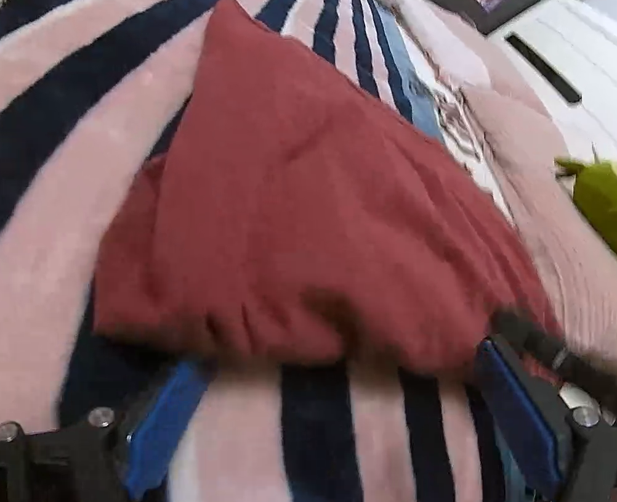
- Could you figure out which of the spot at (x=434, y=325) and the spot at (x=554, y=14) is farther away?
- The spot at (x=554, y=14)
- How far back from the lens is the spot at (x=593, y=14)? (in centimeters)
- 86.4 cm
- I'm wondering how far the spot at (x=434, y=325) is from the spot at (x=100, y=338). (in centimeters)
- 12.4 cm
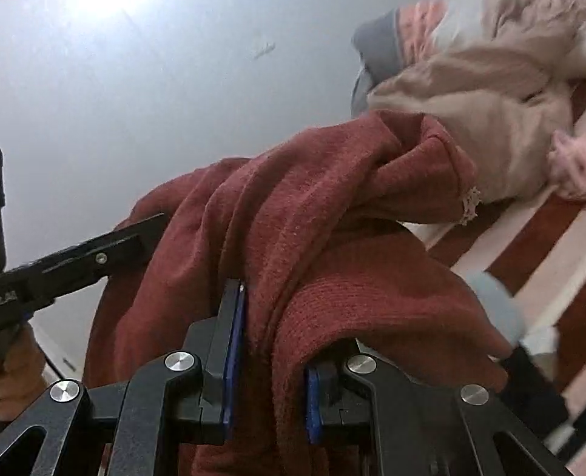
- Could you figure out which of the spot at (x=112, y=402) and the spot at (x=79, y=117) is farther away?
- The spot at (x=79, y=117)
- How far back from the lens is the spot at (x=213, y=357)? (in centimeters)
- 8.7 cm
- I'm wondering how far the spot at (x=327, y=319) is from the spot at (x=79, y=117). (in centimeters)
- 215.7 cm
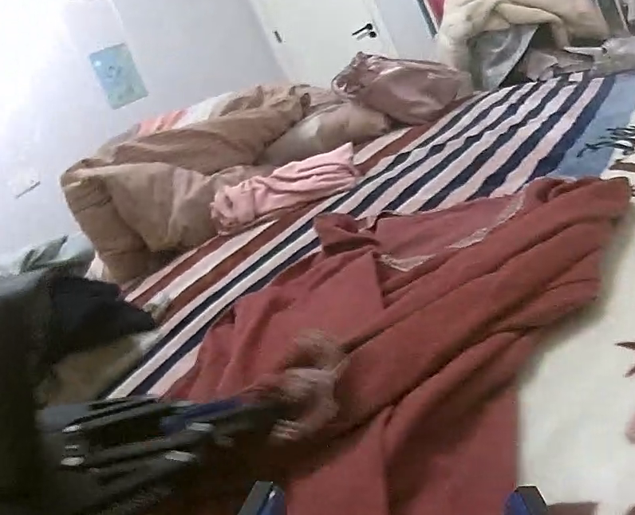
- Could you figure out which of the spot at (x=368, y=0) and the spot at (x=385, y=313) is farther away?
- The spot at (x=368, y=0)
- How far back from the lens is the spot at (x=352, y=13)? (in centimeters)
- 325.6 cm
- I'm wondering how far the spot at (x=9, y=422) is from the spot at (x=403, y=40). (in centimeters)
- 345.9 cm
